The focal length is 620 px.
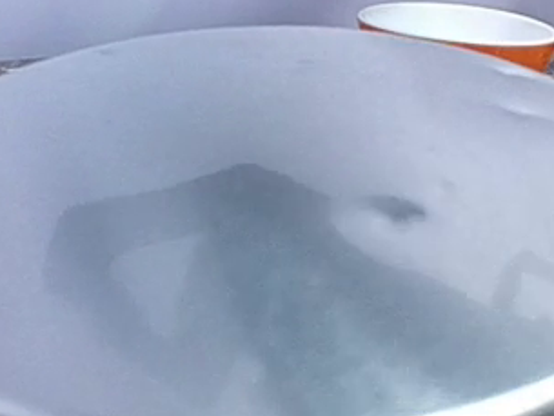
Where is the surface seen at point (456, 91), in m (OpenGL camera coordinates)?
(0.020, 0.013, -0.067)

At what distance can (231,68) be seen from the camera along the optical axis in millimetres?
75

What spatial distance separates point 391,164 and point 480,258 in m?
0.01

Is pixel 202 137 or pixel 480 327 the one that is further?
pixel 202 137

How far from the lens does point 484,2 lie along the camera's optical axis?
0.55 m

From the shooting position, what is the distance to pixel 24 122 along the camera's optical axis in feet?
0.20

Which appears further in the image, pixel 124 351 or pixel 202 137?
pixel 202 137

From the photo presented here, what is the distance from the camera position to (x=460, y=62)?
75 millimetres

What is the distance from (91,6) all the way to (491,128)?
0.57 metres

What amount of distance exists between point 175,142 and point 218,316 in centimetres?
2.4

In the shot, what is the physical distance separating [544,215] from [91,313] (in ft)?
0.11

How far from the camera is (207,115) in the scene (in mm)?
62

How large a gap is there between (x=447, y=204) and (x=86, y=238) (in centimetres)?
2.8

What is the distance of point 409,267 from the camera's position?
1.65 inches

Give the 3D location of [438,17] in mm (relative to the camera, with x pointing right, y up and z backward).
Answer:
(103, 121, -376)

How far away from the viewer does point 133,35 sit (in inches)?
22.52

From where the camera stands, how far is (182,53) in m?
0.08

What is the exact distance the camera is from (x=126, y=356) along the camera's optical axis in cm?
3.5

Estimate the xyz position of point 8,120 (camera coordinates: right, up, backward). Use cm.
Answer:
(-2.9, 0.9, -6.2)
